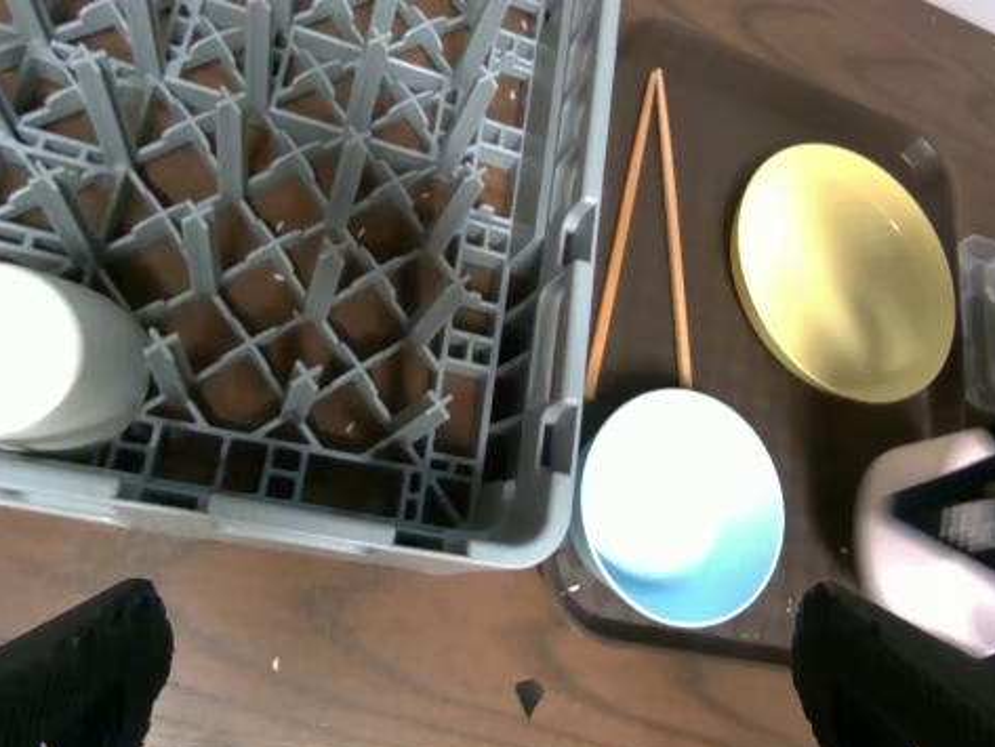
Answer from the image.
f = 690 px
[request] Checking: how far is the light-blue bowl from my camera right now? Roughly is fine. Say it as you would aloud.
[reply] thirty-nine centimetres
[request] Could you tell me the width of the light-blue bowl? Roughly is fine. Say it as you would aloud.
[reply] eleven centimetres
